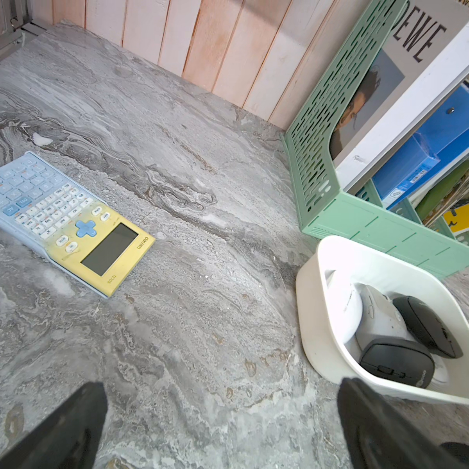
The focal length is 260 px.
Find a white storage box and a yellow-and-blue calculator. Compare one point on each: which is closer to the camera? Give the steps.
White storage box: pixel (373, 267), depth ≈ 36.7 cm
Yellow-and-blue calculator: pixel (26, 197), depth ≈ 25.1 cm
Compare the depths: 25.1 < 36.7
Closer: yellow-and-blue calculator
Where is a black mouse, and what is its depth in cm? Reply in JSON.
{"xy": [422, 321], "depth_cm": 34.0}
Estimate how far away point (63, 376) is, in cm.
20.4
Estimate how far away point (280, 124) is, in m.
0.585
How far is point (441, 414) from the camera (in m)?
0.334
